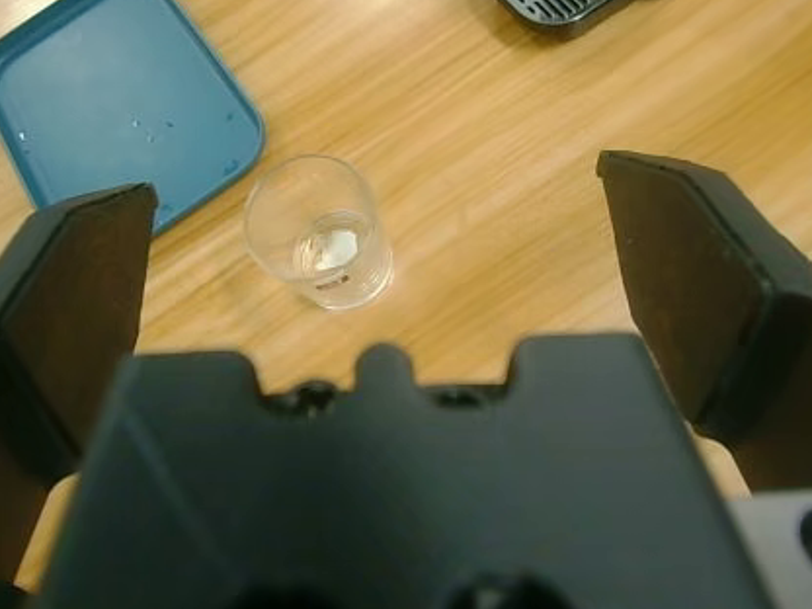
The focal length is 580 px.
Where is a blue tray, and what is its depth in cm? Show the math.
Location: (110, 92)
Opposite edges: (19, 177), (209, 47)
Size in the image = sqrt((209 - 19)^2 + (177 - 47)^2) = 230 px
Actual size ≈ 17.2 cm
Depth = focal length * actual size / size in the image = 580 * 17.2 / 230 = 43.4 cm
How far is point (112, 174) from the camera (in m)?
0.43
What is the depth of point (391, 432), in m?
0.05
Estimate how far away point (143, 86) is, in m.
0.45
